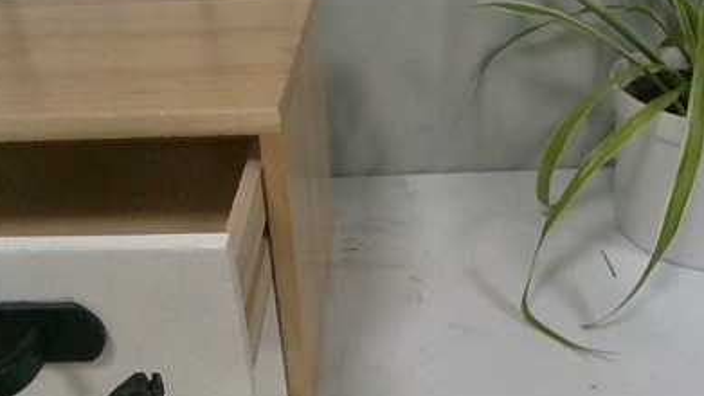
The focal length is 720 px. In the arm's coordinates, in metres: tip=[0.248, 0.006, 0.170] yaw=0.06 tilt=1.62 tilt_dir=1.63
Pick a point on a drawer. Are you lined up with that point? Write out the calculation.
Drawer: at (195, 301)
Going straight down, the gripper lands: below the picture
Gap right in the picture: about -0.070 m
Gap up in the picture: about 0.135 m
Picture right, in the arm's axes = (cos(yaw), sin(yaw)) = (cos(0.06), sin(0.06)) = (0.998, 0.060)
Picture up, in the arm's axes = (-sin(yaw), cos(yaw)) = (-0.060, 0.998)
Move = gap right * picture right + gap up * picture up = -0.070 * (0.998, 0.060) + 0.135 * (-0.060, 0.998) = (-0.078, 0.131) m
Target = tip + move = (0.248, 0.006) + (-0.078, 0.131) = (0.170, 0.137) m
Length of the move = sqrt((-0.078)^2 + 0.131^2) = 0.152 m
Lined up (within 0.02 m)? 0.152 >= 0.02, so no
